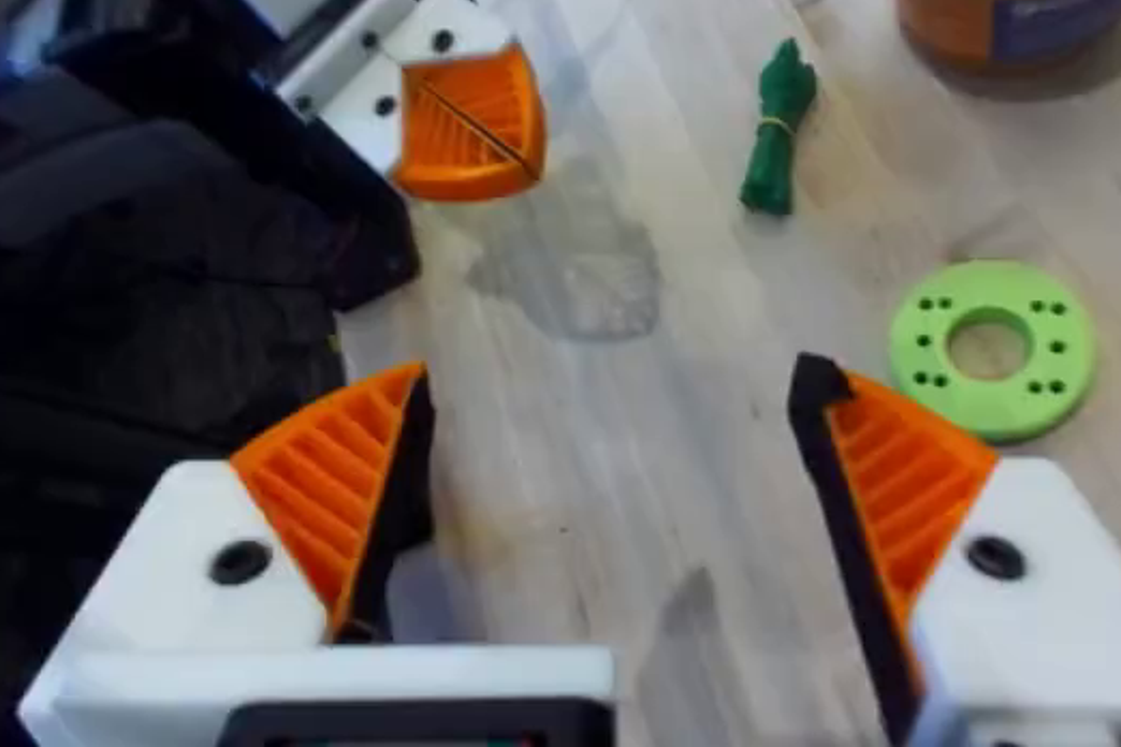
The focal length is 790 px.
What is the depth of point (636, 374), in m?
0.449
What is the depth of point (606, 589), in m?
0.415
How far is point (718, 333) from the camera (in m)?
0.440
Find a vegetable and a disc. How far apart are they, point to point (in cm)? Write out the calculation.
Vegetable: pixel (776, 132), depth: about 44.3 cm
Disc: pixel (988, 350), depth: about 38.3 cm
Difference in the image plane: about 15.3 cm
Depth difference = 44.3 - 38.3 = 6.0 cm
Total distance = sqrt(difference in the image plane^2 + depth difference^2) = sqrt(15.3^2 + 6.0^2) = 16.4 cm
